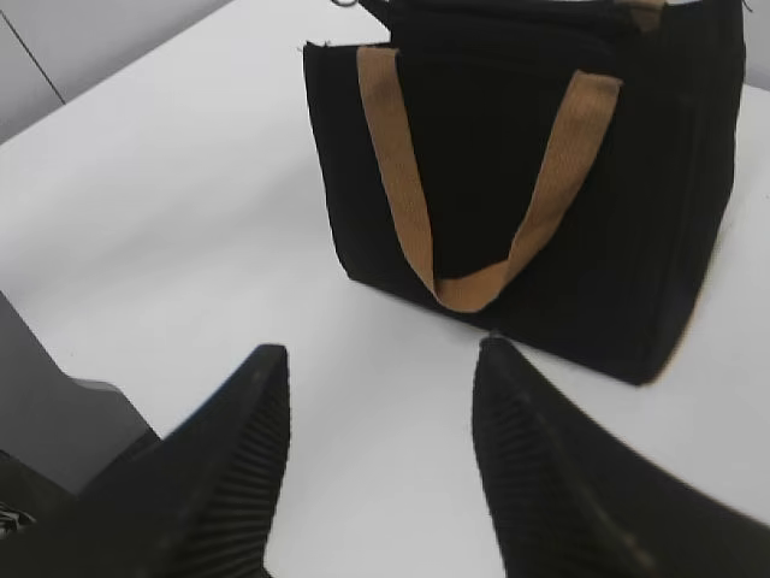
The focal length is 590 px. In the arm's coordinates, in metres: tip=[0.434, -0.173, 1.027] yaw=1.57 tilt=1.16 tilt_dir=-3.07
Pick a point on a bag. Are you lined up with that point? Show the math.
Bag: at (527, 155)
Where the gripper would land if lowered straight down: below the image
Gap right in the image ≈ 0.065 m
Gap up in the image ≈ 0.189 m
Image right, in the arm's axes = (cos(yaw), sin(yaw)) = (cos(1.57), sin(1.57)) = (0.001, 1.000)
Image up, in the arm's axes = (-sin(yaw), cos(yaw)) = (-1.000, 0.001)
Move = gap right × image right + gap up × image up = 0.065 × (0.001, 1.000) + 0.189 × (-1.000, 0.001) = (-0.189, 0.065) m
New position = tip + move = (0.434, -0.173) + (-0.189, 0.065) = (0.245, -0.108) m
Length of the move = √((-0.189)² + 0.065²) = 0.200 m
Lined up (within 0.02 m)? 0.200 ≥ 0.02, so no
